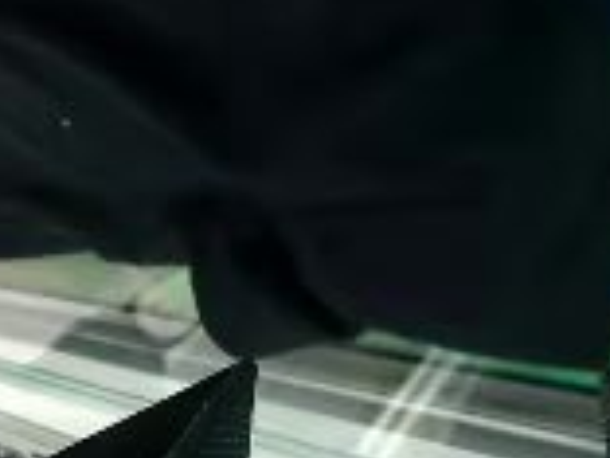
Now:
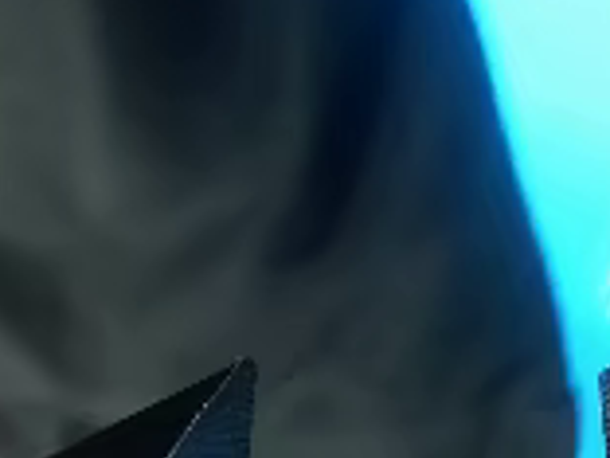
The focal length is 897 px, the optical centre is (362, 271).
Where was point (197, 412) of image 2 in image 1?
on the gripper
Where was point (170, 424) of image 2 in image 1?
on the gripper
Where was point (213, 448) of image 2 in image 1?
on the gripper
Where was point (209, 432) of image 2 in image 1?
on the gripper
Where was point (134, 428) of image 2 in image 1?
on the gripper
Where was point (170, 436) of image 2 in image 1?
on the gripper
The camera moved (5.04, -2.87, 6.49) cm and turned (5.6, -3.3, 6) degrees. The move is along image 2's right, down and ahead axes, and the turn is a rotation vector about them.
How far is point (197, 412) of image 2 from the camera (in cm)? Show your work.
Same point in image 1: it moves with the camera, so can't triangulate
Depth: about 14.6 cm
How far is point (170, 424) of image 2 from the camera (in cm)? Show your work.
Same point in image 1: it moves with the camera, so can't triangulate
Depth: about 14.0 cm
